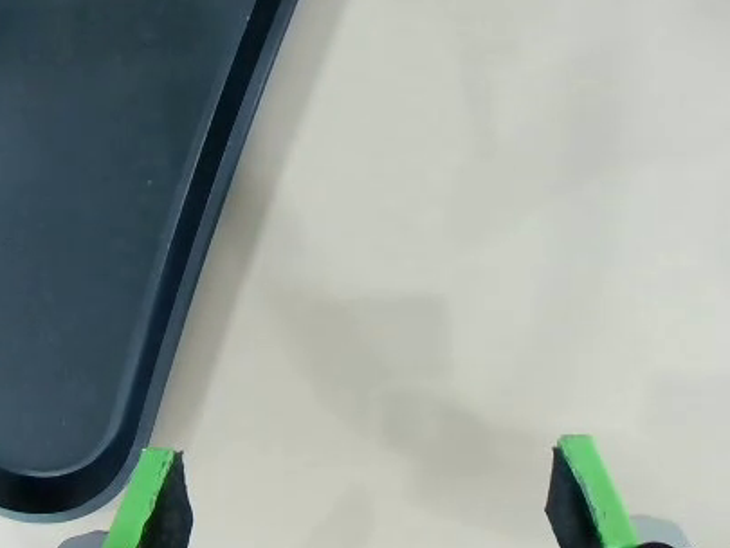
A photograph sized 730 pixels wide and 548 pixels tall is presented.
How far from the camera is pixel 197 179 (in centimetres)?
20.4

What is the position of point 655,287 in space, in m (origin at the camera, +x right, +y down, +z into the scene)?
(0.101, 0.005, 0.212)

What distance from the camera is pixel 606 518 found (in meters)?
0.11

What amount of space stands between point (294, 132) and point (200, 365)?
84mm

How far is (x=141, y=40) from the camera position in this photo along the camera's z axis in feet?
0.64

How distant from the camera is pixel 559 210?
20.7 cm

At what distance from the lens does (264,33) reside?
19.2 cm

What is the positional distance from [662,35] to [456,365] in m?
0.13

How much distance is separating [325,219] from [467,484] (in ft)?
0.35

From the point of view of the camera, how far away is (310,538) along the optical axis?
230 millimetres

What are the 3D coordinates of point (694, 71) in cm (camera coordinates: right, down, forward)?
(11.3, -7.0, 19.8)

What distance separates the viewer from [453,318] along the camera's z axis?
21.4 cm

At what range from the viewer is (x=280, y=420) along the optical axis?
8.70 inches

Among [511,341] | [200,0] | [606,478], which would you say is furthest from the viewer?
[511,341]

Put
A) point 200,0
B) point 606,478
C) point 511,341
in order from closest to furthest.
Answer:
point 606,478 → point 200,0 → point 511,341

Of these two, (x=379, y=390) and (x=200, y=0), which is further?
(x=379, y=390)

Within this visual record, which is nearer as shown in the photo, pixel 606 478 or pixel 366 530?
pixel 606 478

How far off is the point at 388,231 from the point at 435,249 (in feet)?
0.05

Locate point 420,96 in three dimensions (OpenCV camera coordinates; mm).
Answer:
(18, -56, 201)

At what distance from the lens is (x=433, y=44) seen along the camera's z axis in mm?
198

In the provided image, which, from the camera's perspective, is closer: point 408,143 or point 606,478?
point 606,478

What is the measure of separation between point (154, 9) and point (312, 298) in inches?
4.29

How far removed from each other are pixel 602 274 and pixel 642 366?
38 millimetres
